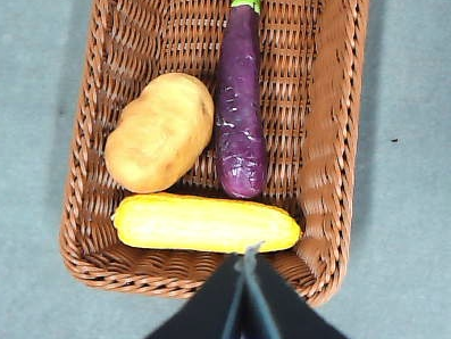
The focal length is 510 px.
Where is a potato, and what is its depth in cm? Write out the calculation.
Location: (157, 142)
Endpoints: (116, 178), (206, 88)
Size in the image = sqrt((206 - 116)**2 + (178 - 88)**2) = 127 px
True size ~ 9.0 cm
Distance = focal length * true size / size in the image = 510 * 9.0 / 127 = 36.1 cm
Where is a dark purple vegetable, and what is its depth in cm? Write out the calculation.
Location: (237, 121)
Endpoints: (217, 90), (258, 88)
Size in the image = sqrt((258 - 217)**2 + (90 - 88)**2) = 41 px
True size ~ 3.0 cm
Distance = focal length * true size / size in the image = 510 * 3.0 / 41 = 37.3 cm
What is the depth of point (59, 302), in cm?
40.7
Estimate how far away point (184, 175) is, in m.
0.405
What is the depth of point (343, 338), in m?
0.088
